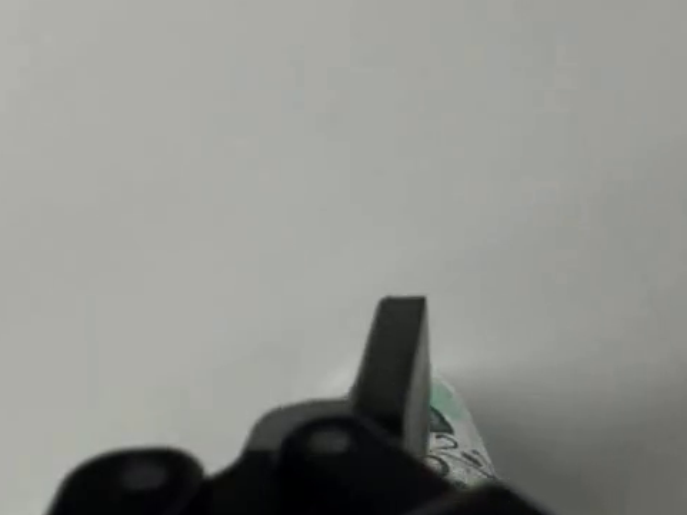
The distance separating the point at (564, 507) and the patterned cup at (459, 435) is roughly 7 cm.
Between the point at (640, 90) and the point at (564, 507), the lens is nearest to the point at (640, 90).
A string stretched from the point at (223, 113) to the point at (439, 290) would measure 10 cm.
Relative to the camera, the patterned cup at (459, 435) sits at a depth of 42 cm.
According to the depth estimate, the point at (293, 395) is 42 cm from the camera.
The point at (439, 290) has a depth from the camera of 41 cm.
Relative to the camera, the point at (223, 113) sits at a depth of 38 cm.
